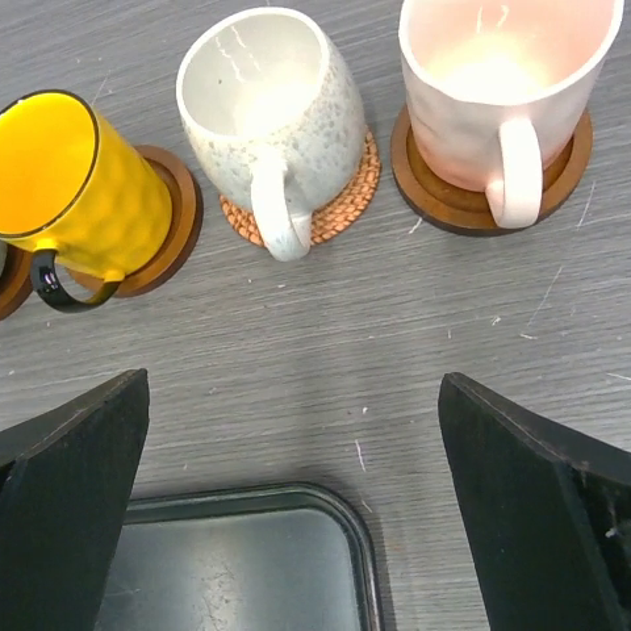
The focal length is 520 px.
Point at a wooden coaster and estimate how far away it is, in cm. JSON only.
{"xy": [454, 209], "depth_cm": 28.8}
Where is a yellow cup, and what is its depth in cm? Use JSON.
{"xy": [57, 184], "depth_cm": 31.8}
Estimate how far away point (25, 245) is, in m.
0.27
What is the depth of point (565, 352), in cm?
26.6
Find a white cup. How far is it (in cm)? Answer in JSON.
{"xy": [270, 101], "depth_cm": 27.5}
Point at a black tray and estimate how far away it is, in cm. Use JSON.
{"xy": [267, 558], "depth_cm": 28.2}
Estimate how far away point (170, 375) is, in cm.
32.6
